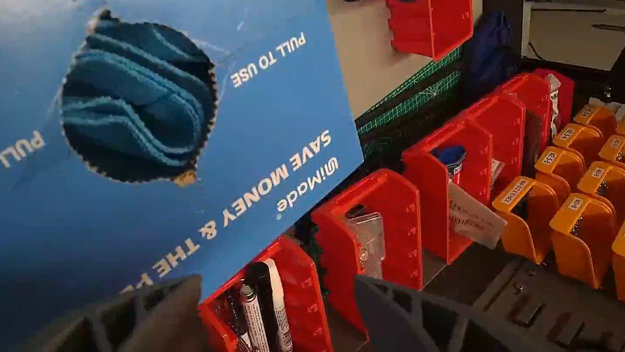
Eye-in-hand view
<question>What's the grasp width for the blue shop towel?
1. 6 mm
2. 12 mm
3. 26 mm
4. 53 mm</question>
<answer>4</answer>
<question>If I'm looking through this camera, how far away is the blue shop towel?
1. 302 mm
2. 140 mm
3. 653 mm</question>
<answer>2</answer>
